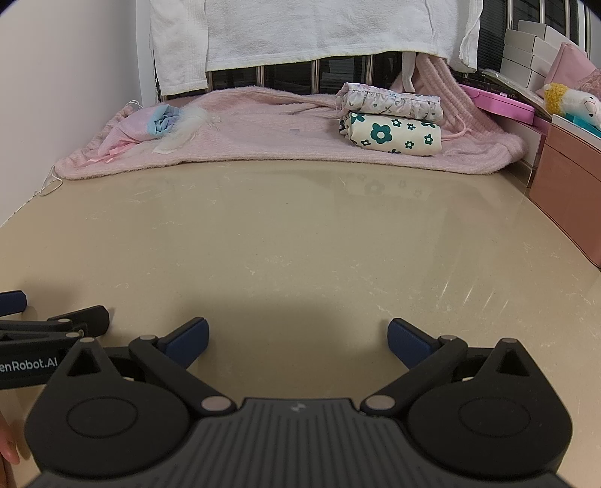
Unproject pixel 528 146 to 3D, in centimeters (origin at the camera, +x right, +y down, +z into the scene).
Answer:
(40.6, -19.2, 34.9)

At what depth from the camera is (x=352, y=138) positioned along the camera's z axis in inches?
14.33

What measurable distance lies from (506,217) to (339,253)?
234 millimetres

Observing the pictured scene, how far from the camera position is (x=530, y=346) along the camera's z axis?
0.454ft

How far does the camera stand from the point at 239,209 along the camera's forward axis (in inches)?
10.45

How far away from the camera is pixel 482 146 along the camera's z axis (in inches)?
15.77

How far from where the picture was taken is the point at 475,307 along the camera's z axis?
0.554ft

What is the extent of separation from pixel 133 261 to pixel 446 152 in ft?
1.481

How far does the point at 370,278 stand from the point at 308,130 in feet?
1.145

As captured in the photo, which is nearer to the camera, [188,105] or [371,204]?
[371,204]

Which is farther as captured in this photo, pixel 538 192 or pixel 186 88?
pixel 186 88

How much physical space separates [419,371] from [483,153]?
46.4 centimetres

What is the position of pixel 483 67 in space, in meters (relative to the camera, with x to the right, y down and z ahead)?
(0.458, -0.469, 0.474)

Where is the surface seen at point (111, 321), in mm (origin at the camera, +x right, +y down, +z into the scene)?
(-129, 46, 155)

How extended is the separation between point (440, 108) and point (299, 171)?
0.755 ft

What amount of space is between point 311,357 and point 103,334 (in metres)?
0.128

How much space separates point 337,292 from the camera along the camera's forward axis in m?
0.183

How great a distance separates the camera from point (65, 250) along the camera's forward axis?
21.5 cm

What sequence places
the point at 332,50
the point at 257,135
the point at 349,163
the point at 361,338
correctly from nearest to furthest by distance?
1. the point at 361,338
2. the point at 349,163
3. the point at 257,135
4. the point at 332,50

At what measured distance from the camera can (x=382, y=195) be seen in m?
0.292

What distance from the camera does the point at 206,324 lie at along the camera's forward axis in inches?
5.40

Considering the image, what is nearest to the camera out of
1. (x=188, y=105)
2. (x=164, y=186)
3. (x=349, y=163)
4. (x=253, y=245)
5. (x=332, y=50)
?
(x=253, y=245)

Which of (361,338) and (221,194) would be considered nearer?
(361,338)
